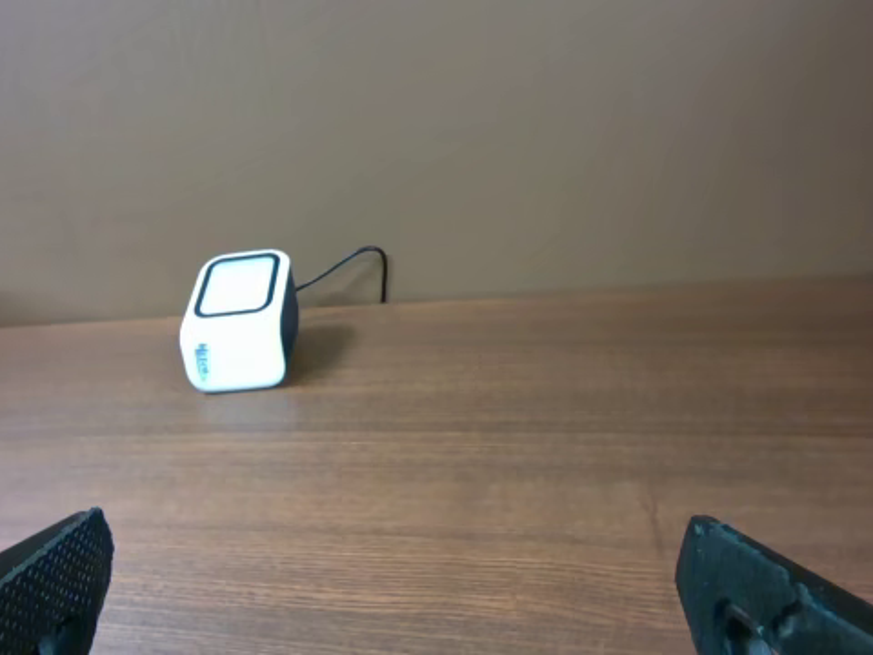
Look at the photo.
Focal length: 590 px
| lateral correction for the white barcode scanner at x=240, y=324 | left |
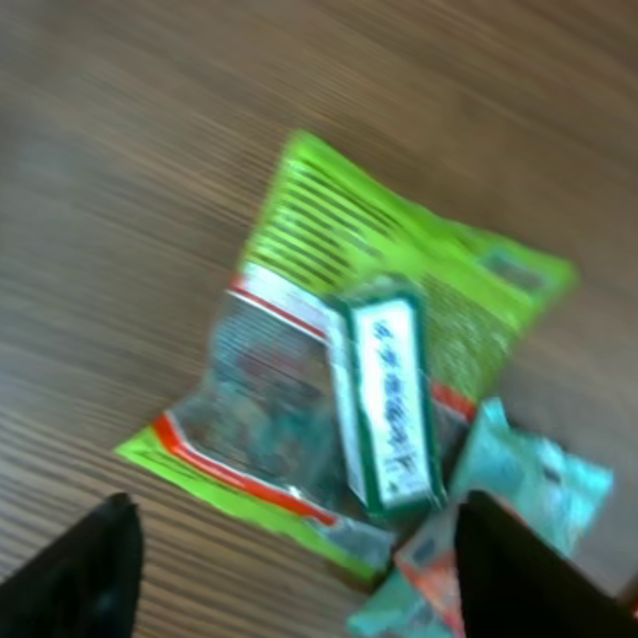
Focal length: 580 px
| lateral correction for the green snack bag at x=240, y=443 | left |
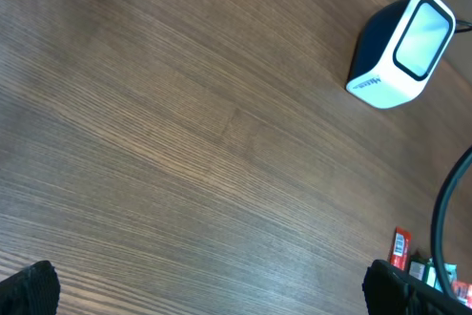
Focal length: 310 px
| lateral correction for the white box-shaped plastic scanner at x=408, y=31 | right |
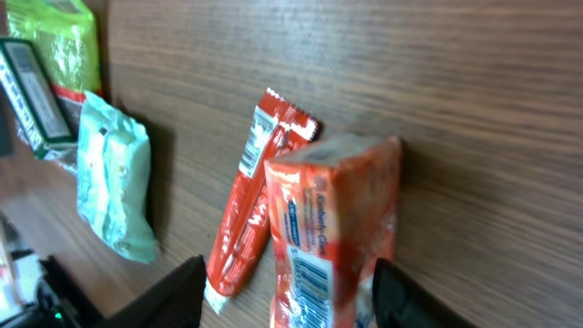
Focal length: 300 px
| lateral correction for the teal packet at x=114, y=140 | left |
